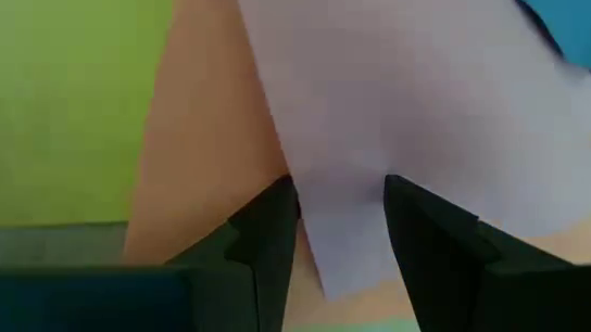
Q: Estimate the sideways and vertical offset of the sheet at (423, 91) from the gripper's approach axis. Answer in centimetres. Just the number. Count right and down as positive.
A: 3.2, -2.5
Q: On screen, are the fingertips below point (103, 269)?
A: no
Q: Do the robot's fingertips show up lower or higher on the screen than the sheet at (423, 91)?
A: lower
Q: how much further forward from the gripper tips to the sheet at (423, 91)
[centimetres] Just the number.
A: 3.6
